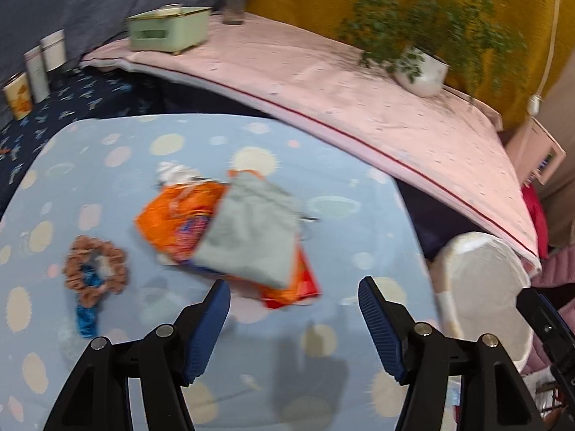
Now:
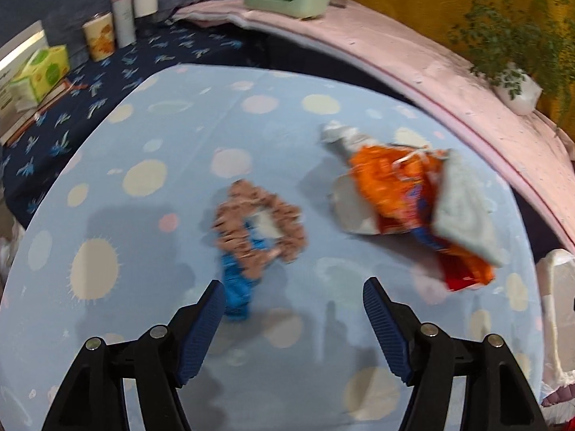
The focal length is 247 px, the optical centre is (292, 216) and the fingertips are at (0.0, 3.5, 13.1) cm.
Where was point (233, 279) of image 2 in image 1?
[80, 309]
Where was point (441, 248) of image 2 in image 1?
[219, 274]
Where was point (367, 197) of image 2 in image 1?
[148, 237]
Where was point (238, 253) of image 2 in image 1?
[76, 291]
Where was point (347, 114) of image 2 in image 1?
[189, 148]
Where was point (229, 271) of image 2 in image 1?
[78, 303]
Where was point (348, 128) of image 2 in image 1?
[173, 167]
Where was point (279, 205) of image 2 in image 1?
[109, 250]
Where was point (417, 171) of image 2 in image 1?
[199, 203]
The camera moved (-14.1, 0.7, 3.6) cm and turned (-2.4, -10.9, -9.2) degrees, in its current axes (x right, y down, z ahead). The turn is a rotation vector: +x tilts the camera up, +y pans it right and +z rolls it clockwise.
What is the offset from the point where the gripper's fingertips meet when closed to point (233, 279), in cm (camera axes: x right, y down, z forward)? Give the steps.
Match in image 1: (80, 309)
Lens distortion: too large to triangulate
Depth ≈ 16.2 cm
Right of the camera ≈ -4.1 cm
Down from the camera ≈ 4.4 cm
Offset = (right, down, depth) − fingertips = (-4.1, 4.4, 16.2) − (0.0, 3.5, 13.1) = (-4.1, 0.9, 3.1) cm
Between the fingers? no
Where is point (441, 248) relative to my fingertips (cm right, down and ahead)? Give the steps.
Match in image 1: (219, 274)
Lens distortion: too large to triangulate
Depth ≈ 16.3 cm
Right of the camera ≈ 11.3 cm
Down from the camera ≈ 2.5 cm
Offset = (right, down, depth) − fingertips = (11.3, 2.5, 16.3) − (0.0, 3.5, 13.1) = (11.3, -1.0, 3.2) cm
Between the fingers? no
